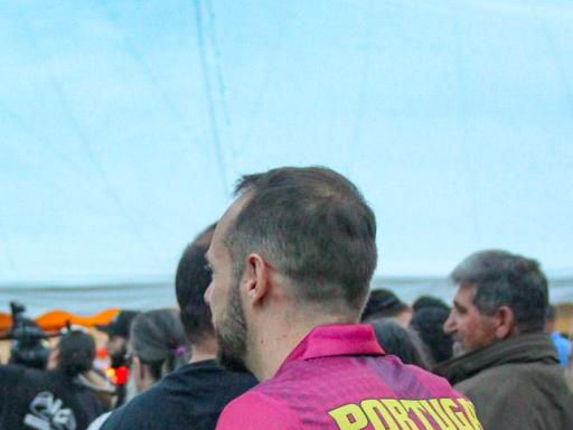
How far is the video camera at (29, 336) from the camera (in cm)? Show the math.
Opposite edges: (24, 306), (24, 367)
True span: about 34.6 cm
Span in the image = 367 - 306 = 61 px
Focal length: about 1560 px
Depth = focal length * true span / span in the image = 1560 * 34.6 / 61 = 884.9 cm
